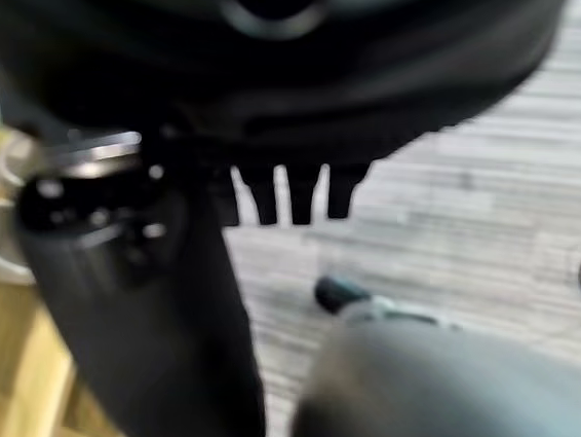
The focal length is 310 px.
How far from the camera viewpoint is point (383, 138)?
6.3 cm

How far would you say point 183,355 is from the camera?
6.7cm

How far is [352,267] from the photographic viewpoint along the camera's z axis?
0.605 metres

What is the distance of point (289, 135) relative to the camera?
2.47 inches

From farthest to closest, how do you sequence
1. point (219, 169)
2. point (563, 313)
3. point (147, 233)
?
point (563, 313), point (219, 169), point (147, 233)

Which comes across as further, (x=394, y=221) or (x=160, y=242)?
(x=394, y=221)

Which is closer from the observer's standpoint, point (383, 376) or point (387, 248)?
point (383, 376)

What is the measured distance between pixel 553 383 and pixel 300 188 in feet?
0.363

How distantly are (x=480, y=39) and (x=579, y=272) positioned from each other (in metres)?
0.652

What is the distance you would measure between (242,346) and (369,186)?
59.4 cm

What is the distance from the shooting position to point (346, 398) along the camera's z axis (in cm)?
11.3

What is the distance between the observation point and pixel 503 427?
0.083 metres

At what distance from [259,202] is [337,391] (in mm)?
81

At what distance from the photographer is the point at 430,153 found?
24.46 inches

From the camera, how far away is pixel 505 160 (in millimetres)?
580

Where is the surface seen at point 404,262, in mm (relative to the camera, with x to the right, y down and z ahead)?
(218, 84, 581)

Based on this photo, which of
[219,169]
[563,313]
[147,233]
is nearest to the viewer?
[147,233]

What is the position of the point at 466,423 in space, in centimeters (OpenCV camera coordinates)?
(5.1, 5.9, 8.7)

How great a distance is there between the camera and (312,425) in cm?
11.4

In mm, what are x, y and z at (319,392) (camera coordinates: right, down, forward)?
(12, 70, 124)

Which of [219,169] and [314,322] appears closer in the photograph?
[219,169]

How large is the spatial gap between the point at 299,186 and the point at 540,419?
0.103 m

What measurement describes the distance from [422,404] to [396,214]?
54.3 centimetres
